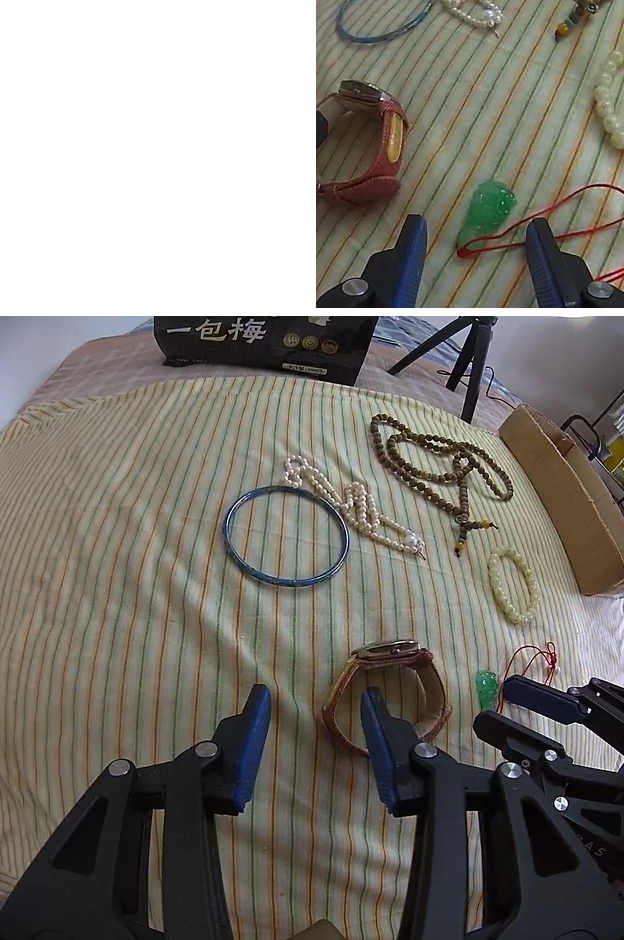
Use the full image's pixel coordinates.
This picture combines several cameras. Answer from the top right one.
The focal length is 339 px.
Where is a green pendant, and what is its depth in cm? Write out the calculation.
Position in the image: (492, 202)
Endpoints: (465, 248), (503, 183)
Span in the image = √((503 − 465)² + (248 − 183)²) = 75 px
Real span ≈ 3.0 cm
Distance = focal length × real span ÷ span in the image = 339 × 3.0 ÷ 75 = 13.6 cm
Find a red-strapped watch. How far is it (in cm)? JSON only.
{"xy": [396, 133], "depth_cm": 14.5}
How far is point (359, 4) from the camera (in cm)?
21.4
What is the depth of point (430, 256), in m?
0.130
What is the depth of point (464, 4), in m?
0.190
